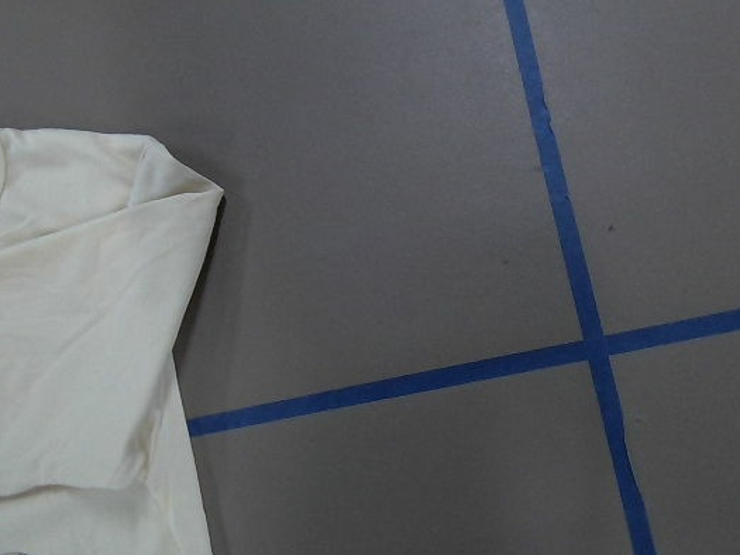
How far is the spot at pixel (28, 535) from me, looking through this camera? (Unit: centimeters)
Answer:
about 35.6 centimeters
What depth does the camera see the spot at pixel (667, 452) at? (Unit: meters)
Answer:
about 0.308 meters
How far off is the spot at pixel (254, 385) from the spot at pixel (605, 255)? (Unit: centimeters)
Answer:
about 19.3 centimeters
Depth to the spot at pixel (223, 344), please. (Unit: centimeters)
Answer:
about 35.3 centimeters
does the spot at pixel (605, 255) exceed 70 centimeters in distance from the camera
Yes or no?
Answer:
no
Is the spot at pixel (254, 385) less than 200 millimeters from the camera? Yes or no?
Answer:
no
